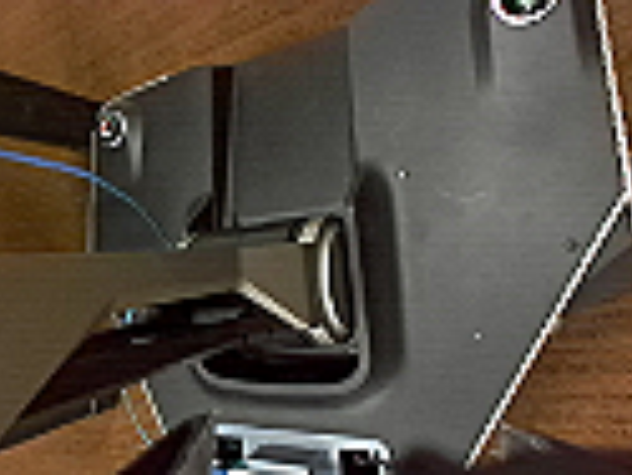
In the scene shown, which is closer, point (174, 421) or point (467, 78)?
point (467, 78)

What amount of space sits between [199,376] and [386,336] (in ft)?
0.77

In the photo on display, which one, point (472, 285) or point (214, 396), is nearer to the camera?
point (472, 285)

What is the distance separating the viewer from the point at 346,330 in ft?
1.35

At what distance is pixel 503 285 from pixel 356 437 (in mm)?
198

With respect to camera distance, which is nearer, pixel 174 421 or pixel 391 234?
pixel 391 234

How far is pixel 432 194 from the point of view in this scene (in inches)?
17.40

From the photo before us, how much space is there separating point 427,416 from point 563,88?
31.4 centimetres

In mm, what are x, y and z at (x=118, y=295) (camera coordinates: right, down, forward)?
(-100, 29, 227)

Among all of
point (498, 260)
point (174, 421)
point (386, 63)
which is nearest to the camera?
point (498, 260)

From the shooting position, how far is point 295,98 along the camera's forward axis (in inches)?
22.63

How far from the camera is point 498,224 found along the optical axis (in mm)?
417

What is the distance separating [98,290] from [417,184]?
1.043 ft

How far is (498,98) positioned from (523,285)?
0.17 meters

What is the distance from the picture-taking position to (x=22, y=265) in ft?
0.60

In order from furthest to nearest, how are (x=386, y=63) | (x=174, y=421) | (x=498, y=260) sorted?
1. (x=174, y=421)
2. (x=386, y=63)
3. (x=498, y=260)

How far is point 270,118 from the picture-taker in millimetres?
588

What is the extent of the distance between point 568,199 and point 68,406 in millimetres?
394

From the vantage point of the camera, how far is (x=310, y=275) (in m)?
0.39

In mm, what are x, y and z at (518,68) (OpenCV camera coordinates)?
(182, -154, 425)

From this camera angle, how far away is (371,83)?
0.48 metres

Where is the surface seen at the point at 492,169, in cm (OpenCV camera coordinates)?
(16.0, -6.2, 42.5)

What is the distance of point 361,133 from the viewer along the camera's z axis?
0.48 meters
